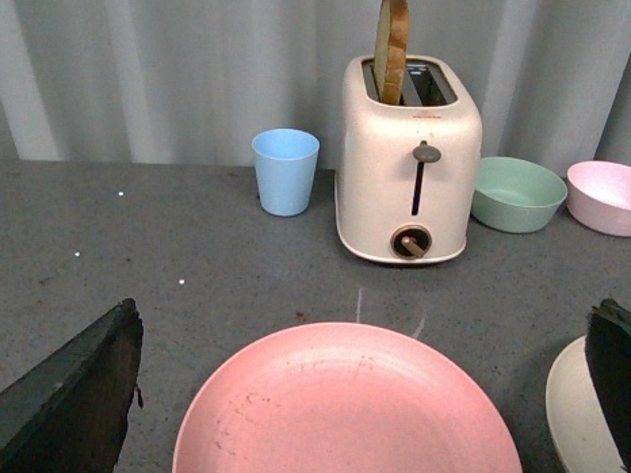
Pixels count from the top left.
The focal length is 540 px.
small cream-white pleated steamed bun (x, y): not in the image
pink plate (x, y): <348, 434>
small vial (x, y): no small vial in this image
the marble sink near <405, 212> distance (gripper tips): not visible
